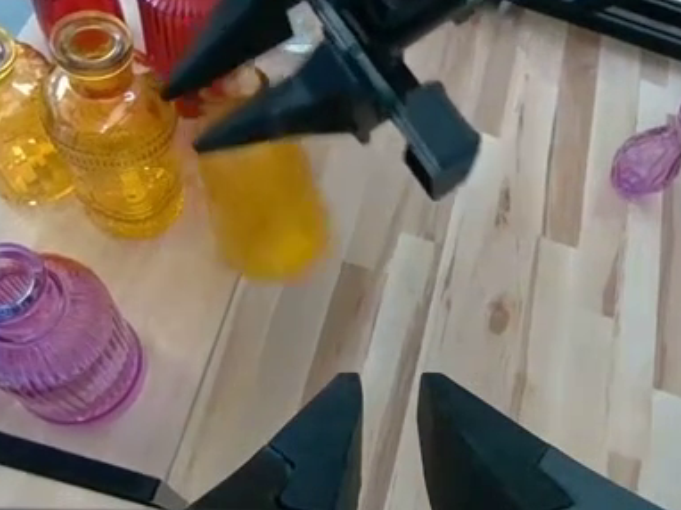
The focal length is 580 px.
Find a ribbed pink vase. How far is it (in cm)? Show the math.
Pixel: (45, 336)
Opposite edges: (7, 391), (90, 270)
Size in pixels = sqrt((90 - 7)^2 + (391 - 270)^2) = 147 px
True size: about 5.8 cm
Depth = focal length * true size / size in pixels = 580 * 5.8 / 147 = 22.9 cm
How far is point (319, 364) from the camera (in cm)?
49.1
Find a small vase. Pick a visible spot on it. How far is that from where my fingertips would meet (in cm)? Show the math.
Where the fingertips would meet: at (397, 400), depth: about 11.0 cm
Small vase: at (651, 152), depth: about 56.1 cm
Forward = object depth - fingertip depth = 56.1 - 11.0 = 45.1 cm
Right of the fingertips: about 29.1 cm
Down from the fingertips: about -16.3 cm
Straight-line distance = sqrt(forward^2 + right^2 + down^2) = sqrt(45.1^2 + 29.1^2 + (-16.3)^2) = 56.1 cm
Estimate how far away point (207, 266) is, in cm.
35.1
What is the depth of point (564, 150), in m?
0.620
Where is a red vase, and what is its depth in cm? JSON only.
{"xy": [180, 9], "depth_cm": 31.8}
